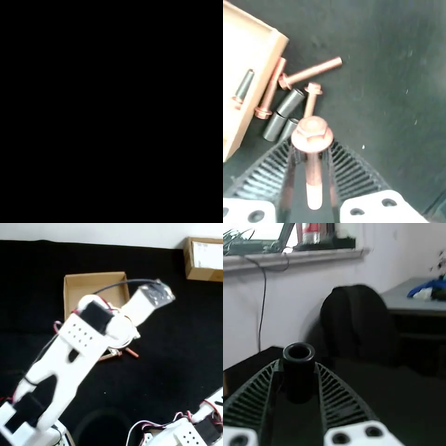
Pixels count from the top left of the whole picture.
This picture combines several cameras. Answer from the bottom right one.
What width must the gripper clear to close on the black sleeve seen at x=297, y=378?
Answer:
17 mm
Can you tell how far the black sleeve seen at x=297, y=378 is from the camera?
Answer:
121 mm
